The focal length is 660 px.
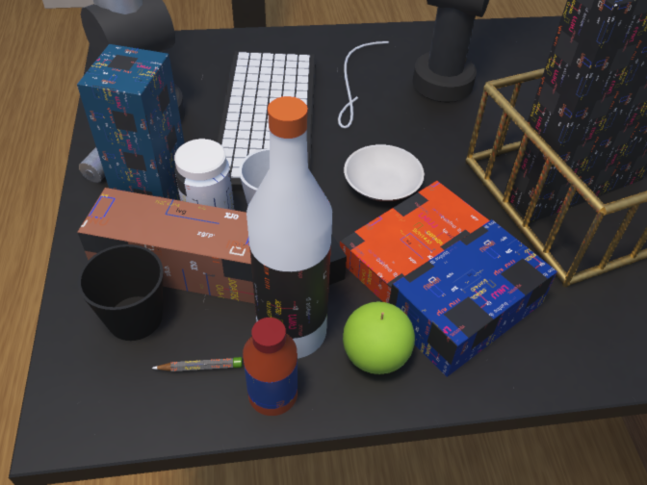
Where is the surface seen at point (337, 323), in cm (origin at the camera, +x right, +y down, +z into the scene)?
(1.6, 9.0, 73.2)

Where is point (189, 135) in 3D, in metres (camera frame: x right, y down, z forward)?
(-0.189, -0.151, 0.934)

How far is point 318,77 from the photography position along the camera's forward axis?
1.033 m

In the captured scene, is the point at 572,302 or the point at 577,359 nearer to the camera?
the point at 577,359

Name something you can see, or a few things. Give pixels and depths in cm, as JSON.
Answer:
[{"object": "box", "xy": [134, 119], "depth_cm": 69.0}]

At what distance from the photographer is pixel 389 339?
0.646 meters

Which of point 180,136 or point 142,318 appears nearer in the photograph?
point 142,318

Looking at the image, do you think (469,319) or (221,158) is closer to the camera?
(469,319)

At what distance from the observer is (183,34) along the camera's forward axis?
1101 millimetres

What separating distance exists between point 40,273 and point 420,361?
1.489 metres

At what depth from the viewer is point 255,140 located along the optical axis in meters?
0.904

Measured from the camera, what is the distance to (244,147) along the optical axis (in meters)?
0.895

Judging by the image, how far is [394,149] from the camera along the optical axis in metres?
0.892

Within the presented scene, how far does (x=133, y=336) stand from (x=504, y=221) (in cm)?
47.3

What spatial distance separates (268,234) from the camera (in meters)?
0.560

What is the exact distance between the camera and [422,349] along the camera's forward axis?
0.706 metres

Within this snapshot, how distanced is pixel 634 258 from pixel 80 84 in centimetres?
65.8

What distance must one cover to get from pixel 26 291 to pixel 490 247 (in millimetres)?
1510
